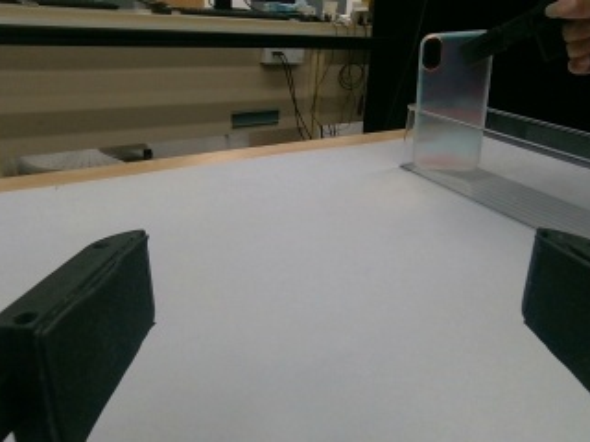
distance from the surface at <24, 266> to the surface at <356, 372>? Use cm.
22.5 cm.
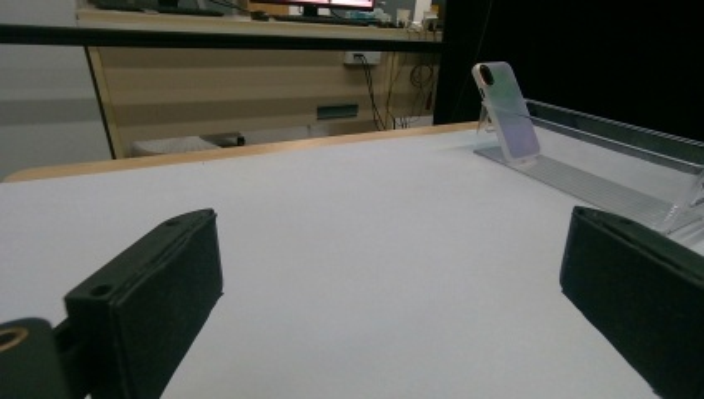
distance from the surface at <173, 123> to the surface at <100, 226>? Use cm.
118.6 cm.
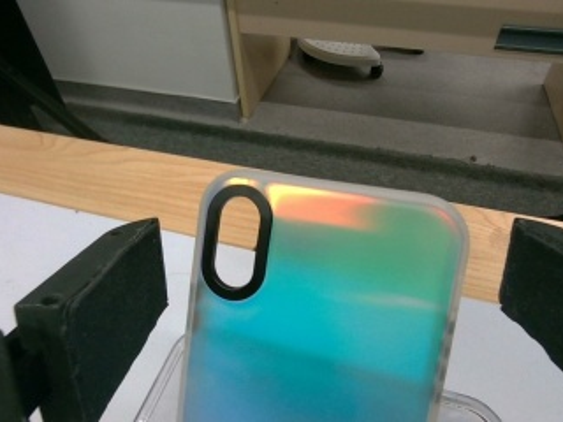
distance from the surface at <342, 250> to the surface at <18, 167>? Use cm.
35.1 cm.
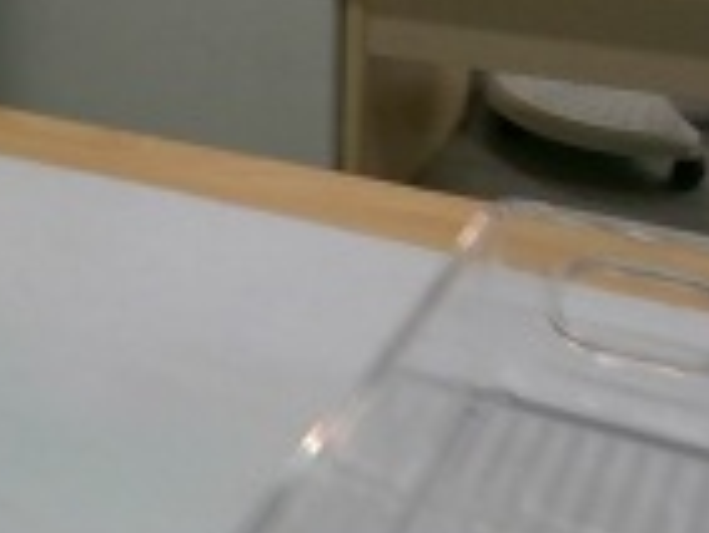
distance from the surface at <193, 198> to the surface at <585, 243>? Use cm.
22.5 cm.
